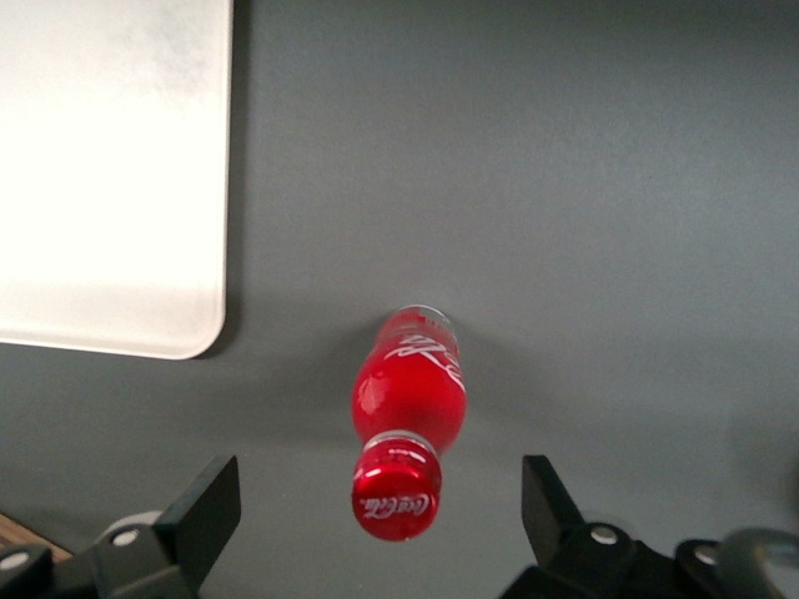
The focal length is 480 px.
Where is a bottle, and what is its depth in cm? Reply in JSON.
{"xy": [397, 489], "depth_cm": 14.2}
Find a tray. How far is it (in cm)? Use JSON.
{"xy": [112, 164], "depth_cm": 31.2}
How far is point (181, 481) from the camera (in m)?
0.349
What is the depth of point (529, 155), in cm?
30.2
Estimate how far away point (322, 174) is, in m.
0.308
